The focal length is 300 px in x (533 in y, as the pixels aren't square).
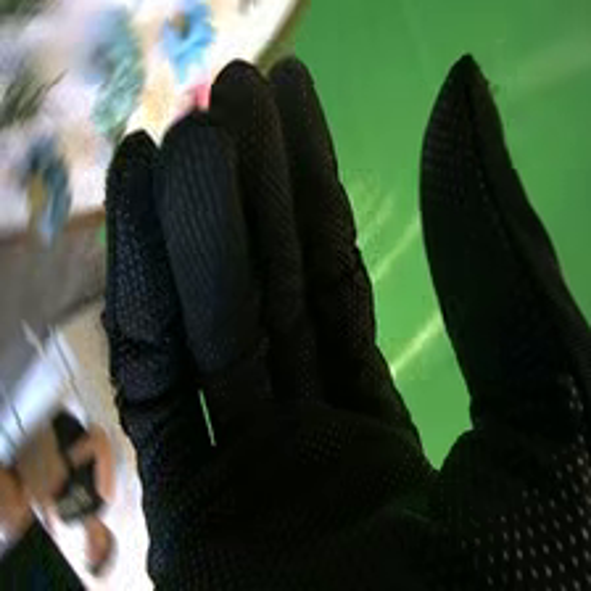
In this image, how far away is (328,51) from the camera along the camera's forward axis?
2.643ft

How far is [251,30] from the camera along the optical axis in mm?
363

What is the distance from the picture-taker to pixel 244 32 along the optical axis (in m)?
0.35

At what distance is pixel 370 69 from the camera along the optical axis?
0.80 meters

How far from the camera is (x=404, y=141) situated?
0.80m

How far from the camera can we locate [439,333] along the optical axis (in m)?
0.83

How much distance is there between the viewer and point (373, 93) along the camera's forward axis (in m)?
0.80

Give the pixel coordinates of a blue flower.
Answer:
[188, 38]
